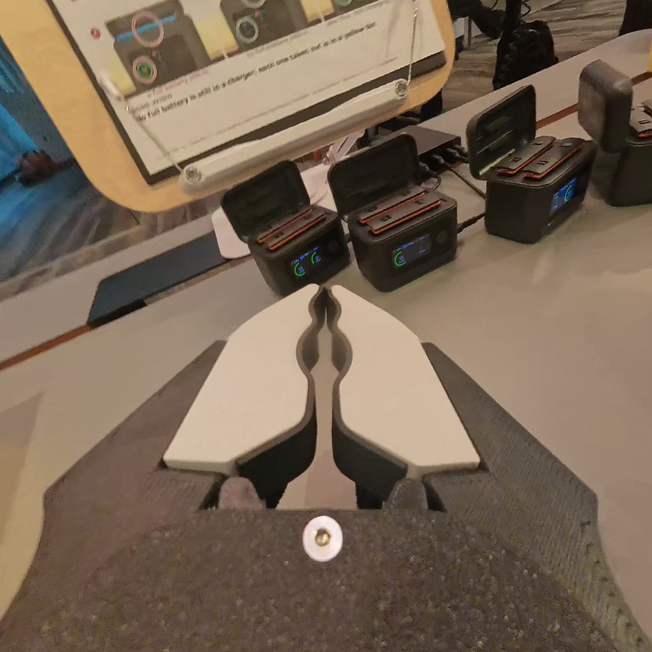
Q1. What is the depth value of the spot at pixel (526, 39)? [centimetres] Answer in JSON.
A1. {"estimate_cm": 180.1}

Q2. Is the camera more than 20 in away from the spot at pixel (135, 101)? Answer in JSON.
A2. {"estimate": false}

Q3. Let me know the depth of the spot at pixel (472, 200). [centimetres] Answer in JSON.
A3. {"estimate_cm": 32.0}

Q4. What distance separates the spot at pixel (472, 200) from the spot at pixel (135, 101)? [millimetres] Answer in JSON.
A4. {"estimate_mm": 307}

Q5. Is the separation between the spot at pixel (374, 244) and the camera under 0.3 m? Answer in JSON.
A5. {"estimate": true}

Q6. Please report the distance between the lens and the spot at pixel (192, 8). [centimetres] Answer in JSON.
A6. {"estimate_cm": 24.2}

